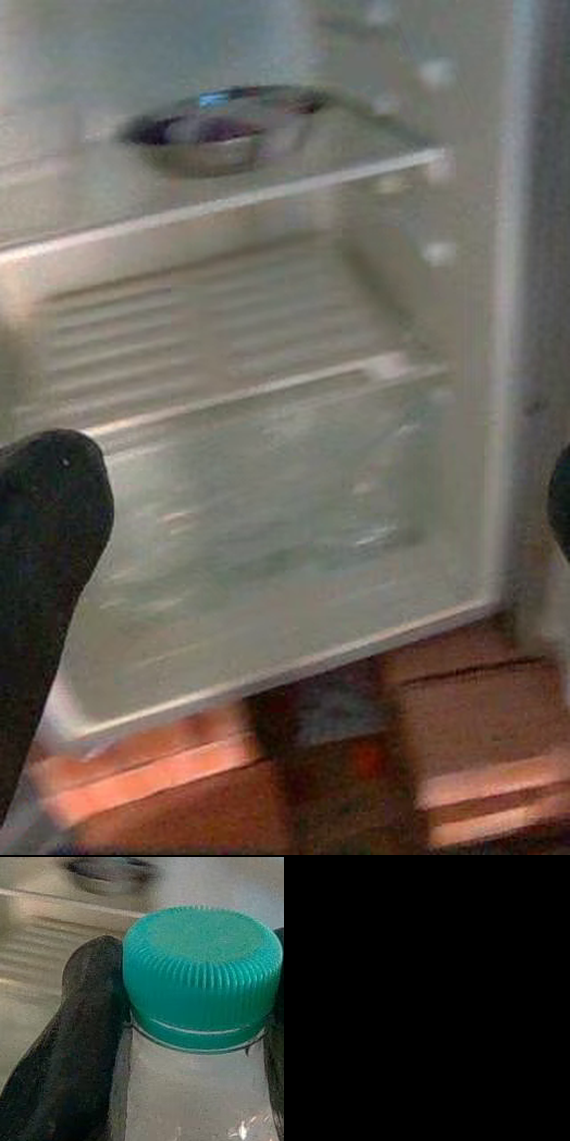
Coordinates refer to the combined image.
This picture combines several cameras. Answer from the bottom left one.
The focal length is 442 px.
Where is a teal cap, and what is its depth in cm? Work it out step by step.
Location: (200, 973)
Edges: (123, 971), (276, 988)
Size in pixels = √((276 - 123)² + (988 - 971)²) = 154 px
Real size ≈ 2.7 cm
Distance from the camera = focal length · real size / size in pixels = 442 · 2.7 / 154 = 7.7 cm
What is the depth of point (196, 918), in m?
0.09
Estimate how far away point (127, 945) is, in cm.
8.2
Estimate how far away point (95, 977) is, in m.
0.08
